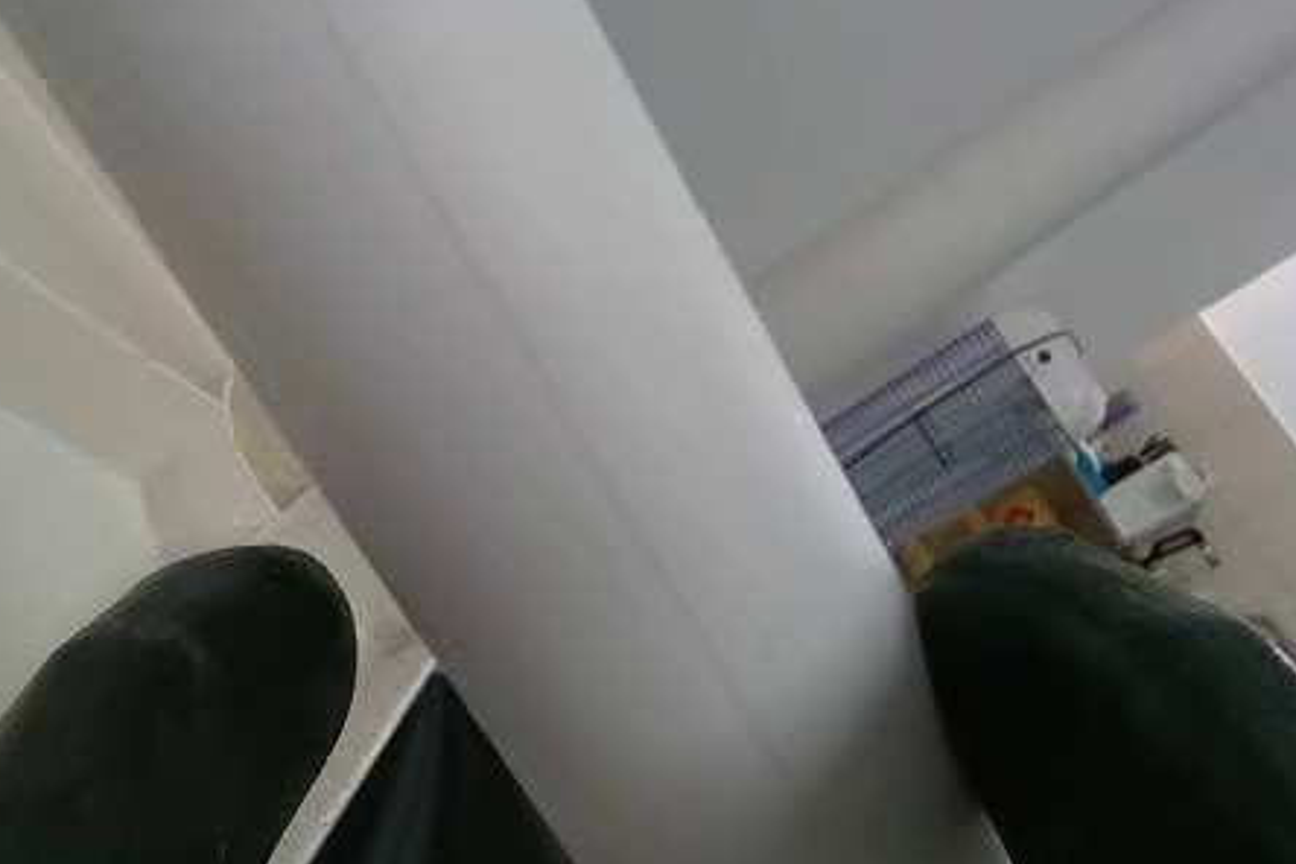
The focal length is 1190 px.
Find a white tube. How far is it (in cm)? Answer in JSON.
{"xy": [302, 16], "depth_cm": 6.8}
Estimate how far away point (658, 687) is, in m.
0.077
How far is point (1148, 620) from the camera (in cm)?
7.2
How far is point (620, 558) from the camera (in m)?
0.075
